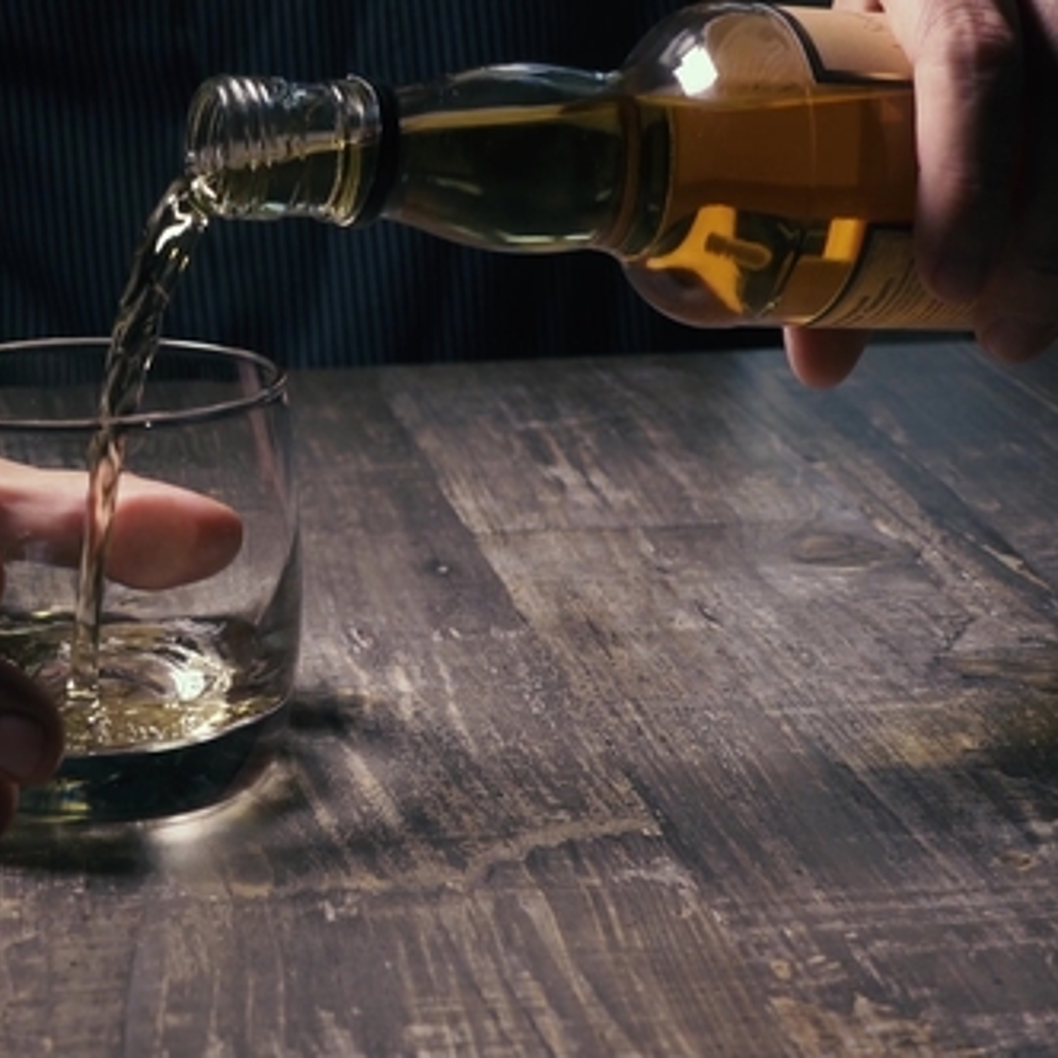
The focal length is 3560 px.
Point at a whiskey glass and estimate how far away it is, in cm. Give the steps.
Position in the image: (151, 638)
Edges: (74, 339), (202, 804)
Apparent size = sqrt((202 - 74)^2 + (804 - 339)^2) = 482 px
Actual size: about 9.6 cm
Distance = focal length * actual size / apparent size = 3560 * 9.6 / 482 = 70.9 cm
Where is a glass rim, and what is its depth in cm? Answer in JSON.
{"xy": [84, 422], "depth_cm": 67.6}
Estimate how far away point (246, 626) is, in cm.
71.5
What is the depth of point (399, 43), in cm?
112.3
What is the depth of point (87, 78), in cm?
112.4
